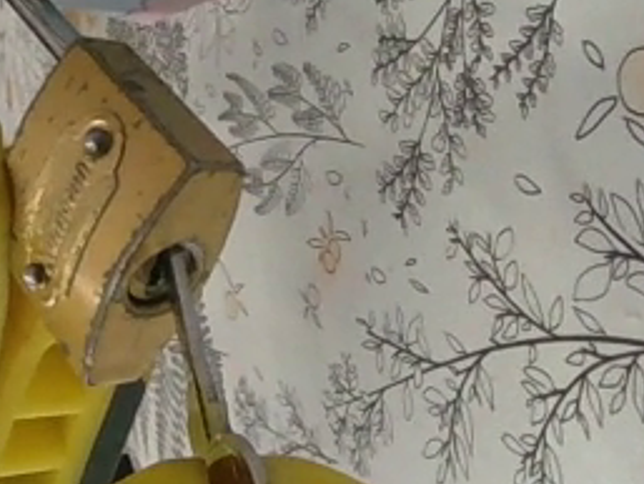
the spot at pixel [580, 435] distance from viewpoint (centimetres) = 15
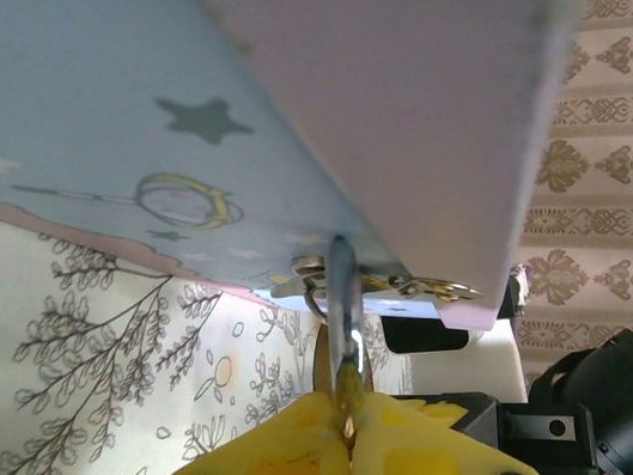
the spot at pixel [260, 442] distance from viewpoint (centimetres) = 7
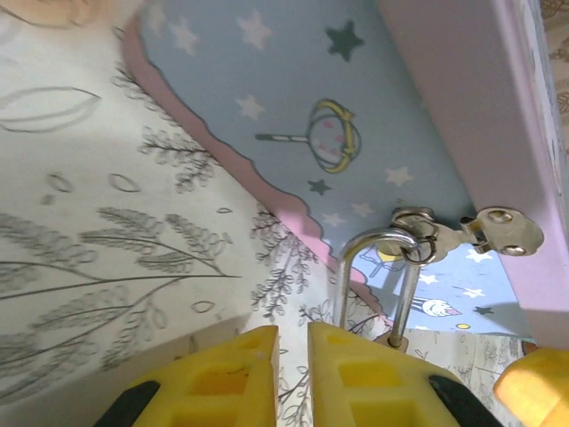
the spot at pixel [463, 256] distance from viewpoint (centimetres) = 10
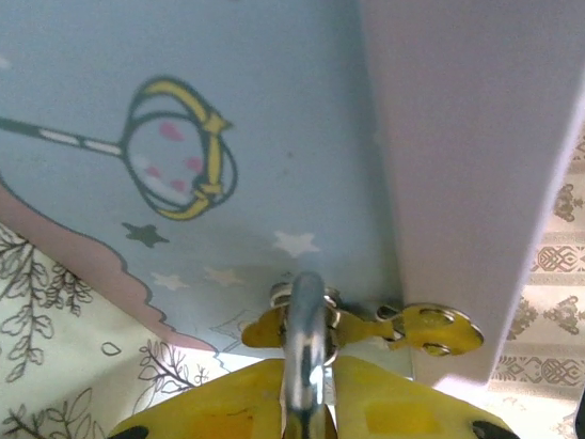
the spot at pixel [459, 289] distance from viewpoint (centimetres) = 6
